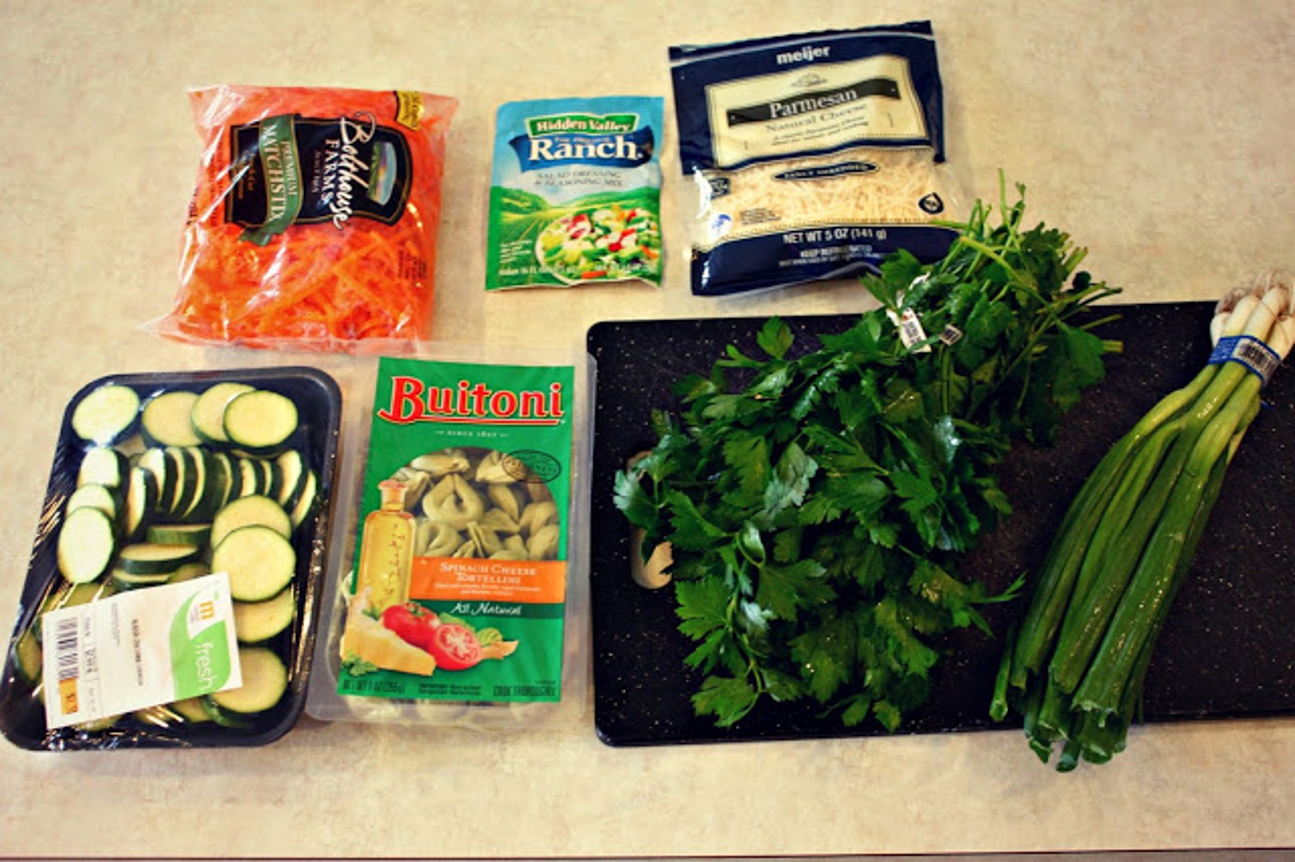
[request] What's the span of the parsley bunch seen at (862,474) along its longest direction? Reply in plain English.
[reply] About 30 centimeters.
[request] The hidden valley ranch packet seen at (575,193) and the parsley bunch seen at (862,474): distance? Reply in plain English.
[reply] That's roughly 30 centimeters.
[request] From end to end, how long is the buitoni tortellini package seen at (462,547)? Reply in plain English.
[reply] My estimate is 21 centimeters.
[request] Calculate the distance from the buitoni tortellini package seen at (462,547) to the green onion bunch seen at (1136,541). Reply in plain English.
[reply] Around 36 centimeters.
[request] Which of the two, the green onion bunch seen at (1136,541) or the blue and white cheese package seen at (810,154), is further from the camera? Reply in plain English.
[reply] The blue and white cheese package is the more distant one.
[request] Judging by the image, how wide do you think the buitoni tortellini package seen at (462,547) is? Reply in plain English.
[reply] Something like 13 centimeters.
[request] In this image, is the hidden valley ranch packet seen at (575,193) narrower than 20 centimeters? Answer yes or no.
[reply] Yes.
